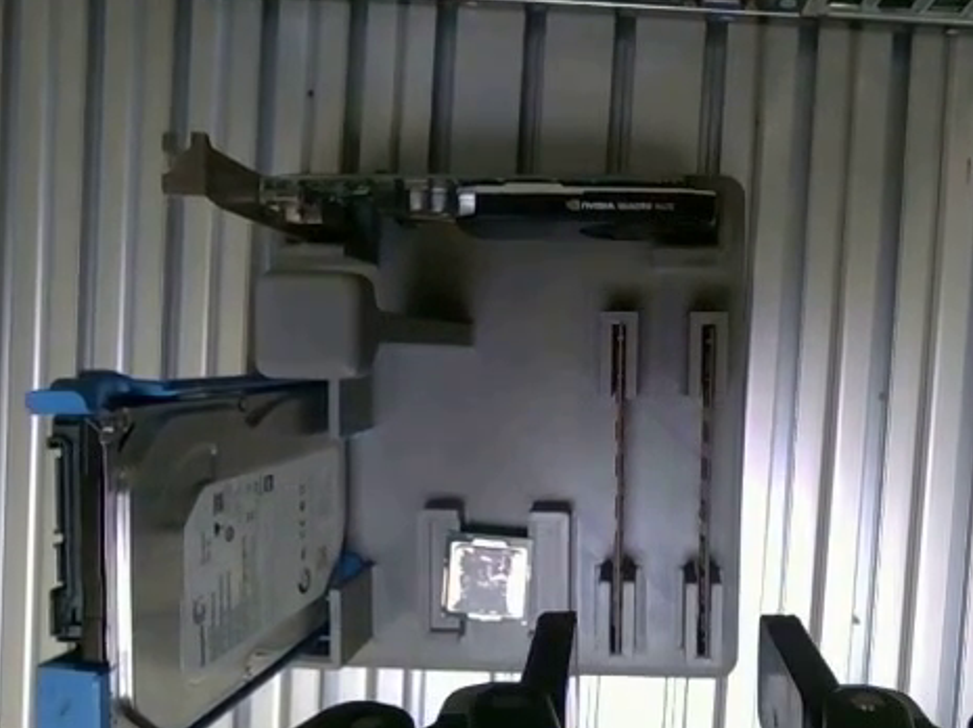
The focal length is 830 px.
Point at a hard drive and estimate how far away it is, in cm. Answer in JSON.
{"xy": [199, 488], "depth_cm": 25.0}
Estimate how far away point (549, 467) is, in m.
0.354
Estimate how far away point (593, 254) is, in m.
0.348
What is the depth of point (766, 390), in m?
0.357
